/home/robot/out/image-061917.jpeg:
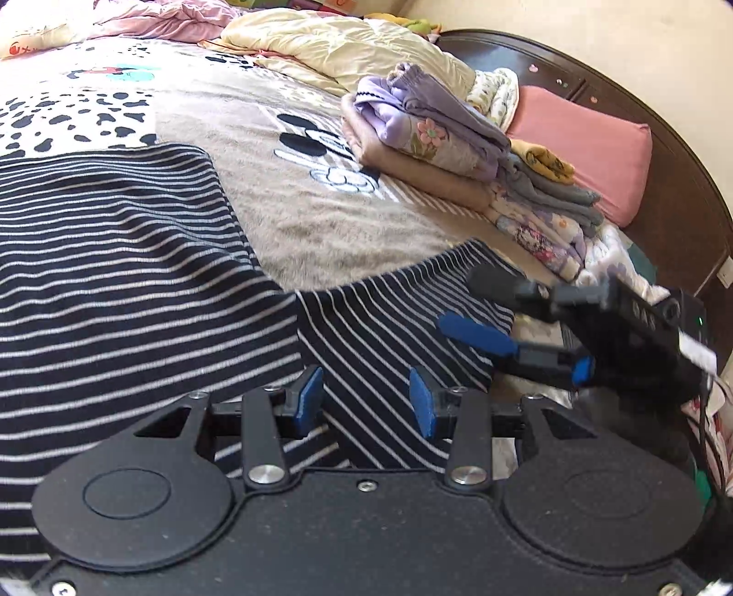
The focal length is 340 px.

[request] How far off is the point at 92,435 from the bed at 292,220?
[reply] 227 mm
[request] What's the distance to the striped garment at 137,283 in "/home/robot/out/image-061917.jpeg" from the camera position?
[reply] 157 mm
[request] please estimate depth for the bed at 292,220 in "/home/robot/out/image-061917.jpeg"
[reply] 282 mm
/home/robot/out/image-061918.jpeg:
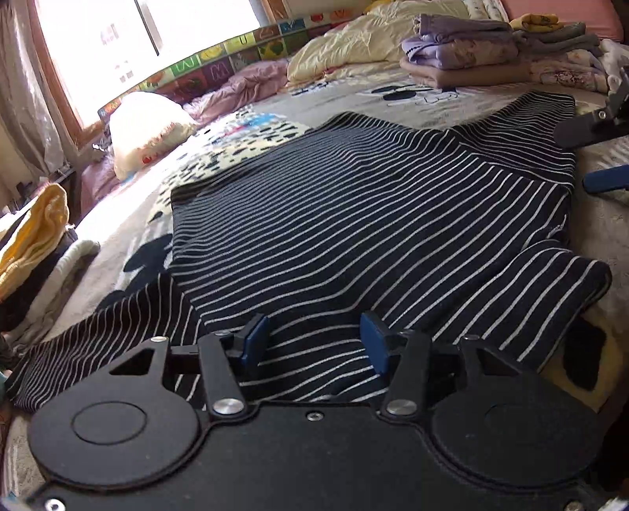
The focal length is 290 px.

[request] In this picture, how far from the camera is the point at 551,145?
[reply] 200 mm
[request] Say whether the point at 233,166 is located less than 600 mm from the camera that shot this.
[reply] yes
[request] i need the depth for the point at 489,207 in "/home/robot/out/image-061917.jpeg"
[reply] 547 mm
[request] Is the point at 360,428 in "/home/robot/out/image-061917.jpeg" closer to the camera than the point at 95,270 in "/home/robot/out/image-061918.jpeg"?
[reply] yes
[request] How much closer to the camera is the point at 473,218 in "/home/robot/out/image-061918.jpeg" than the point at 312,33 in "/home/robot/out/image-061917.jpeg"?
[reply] 594 mm
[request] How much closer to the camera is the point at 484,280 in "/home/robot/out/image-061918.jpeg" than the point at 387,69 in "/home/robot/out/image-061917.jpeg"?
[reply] 635 mm
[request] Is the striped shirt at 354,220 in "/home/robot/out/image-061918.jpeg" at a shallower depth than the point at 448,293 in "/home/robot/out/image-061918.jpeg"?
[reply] no
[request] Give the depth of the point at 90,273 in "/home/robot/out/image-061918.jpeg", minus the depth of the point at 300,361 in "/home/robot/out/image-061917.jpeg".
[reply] 163 mm
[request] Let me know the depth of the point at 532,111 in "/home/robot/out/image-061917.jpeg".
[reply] 912 mm
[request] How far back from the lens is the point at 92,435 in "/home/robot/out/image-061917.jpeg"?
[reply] 97 mm
